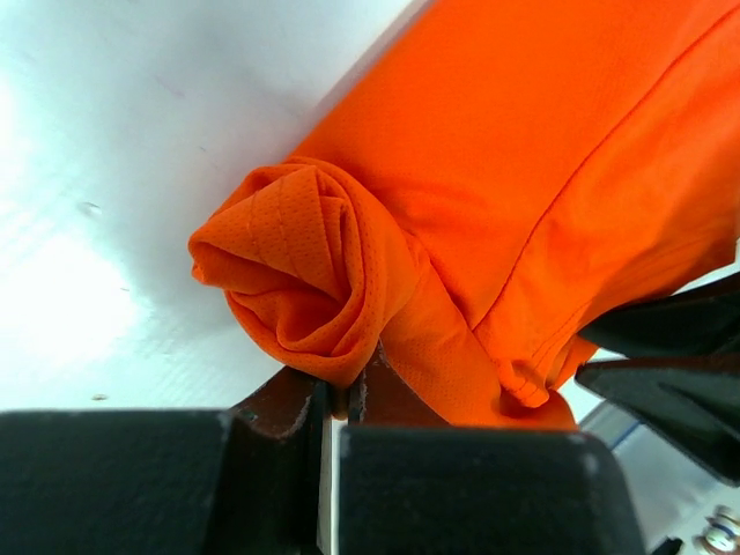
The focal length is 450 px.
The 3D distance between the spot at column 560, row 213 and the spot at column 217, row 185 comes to 124 millimeters.
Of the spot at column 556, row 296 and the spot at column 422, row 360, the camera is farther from the spot at column 556, row 296.
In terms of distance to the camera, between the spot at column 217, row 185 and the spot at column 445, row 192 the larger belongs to the spot at column 445, row 192.
